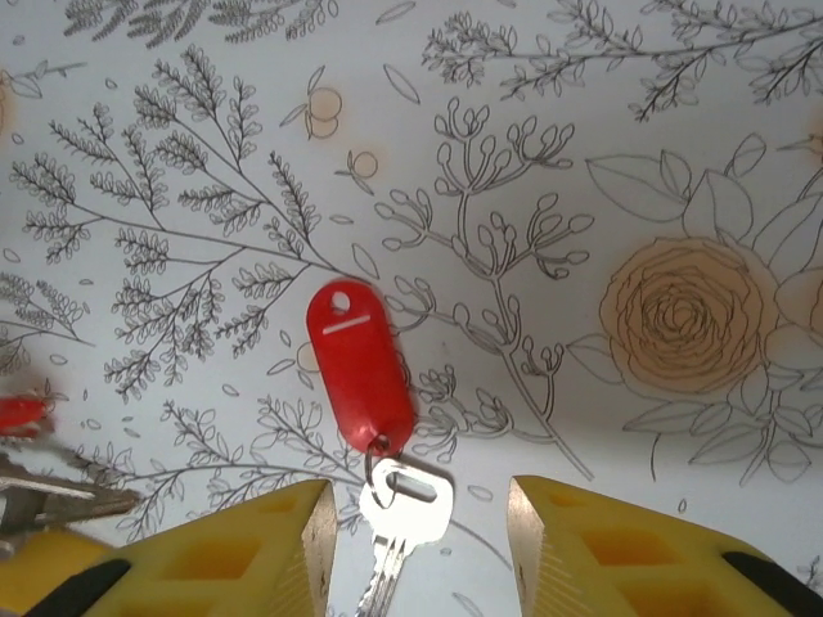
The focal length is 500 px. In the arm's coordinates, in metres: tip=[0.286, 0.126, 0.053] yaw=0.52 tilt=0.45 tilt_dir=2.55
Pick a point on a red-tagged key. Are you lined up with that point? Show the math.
Red-tagged key: pixel (364, 372)
Spot straight below the gripper: (453, 435)
Error right in the image ≈ -0.024 m
Error up in the image ≈ 0.017 m
Image right, in the arm's axes = (cos(yaw), sin(yaw)) = (cos(0.52), sin(0.52)) = (0.868, 0.497)
Image up, in the arm's axes = (-sin(yaw), cos(yaw)) = (-0.497, 0.868)
Move = error right × image right + error up × image up = -0.024 × (0.868, 0.497) + 0.017 × (-0.497, 0.868) = (-0.029, 0.003) m
Goal = tip + move = (0.286, 0.126) + (-0.029, 0.003) = (0.257, 0.129) m
Distance to move = √((-0.029)² + 0.003²) = 0.029 m
Lined up (within 0.02 m)? 0.029 ≥ 0.02, so no
